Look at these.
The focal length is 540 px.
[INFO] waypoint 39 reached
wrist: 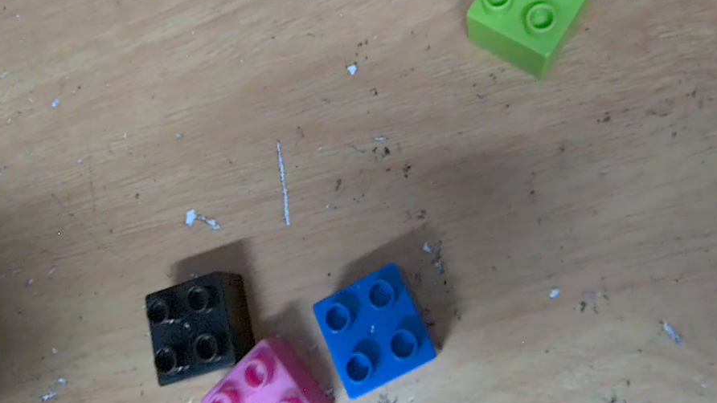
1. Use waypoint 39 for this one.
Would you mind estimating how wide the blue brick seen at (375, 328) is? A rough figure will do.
approx. 32 mm
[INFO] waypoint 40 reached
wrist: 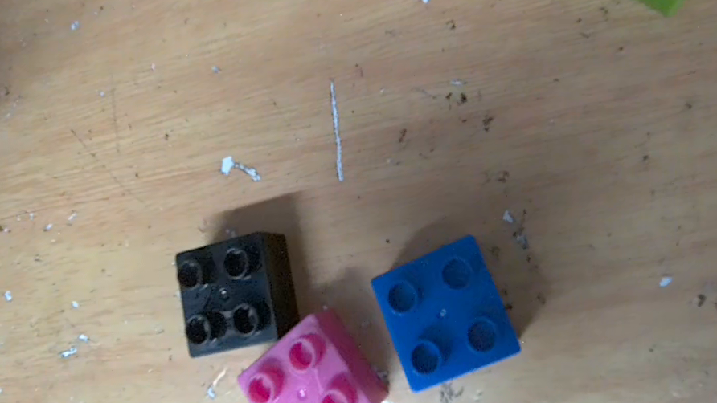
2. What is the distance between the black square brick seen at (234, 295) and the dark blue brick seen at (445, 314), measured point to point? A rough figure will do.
approx. 64 mm
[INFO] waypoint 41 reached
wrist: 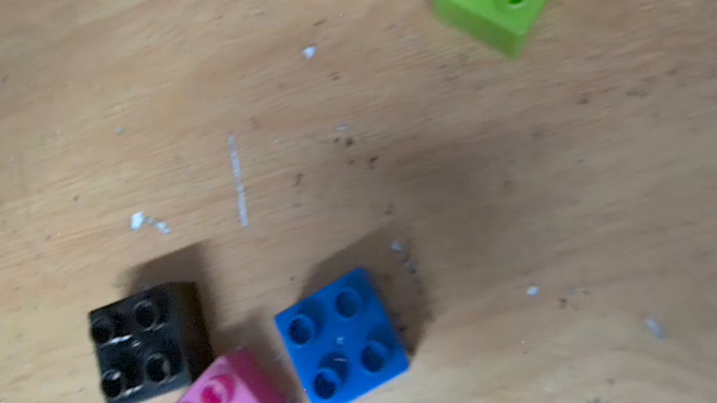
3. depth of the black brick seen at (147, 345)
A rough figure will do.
approx. 174 mm
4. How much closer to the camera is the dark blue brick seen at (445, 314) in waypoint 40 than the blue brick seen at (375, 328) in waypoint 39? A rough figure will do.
29 mm
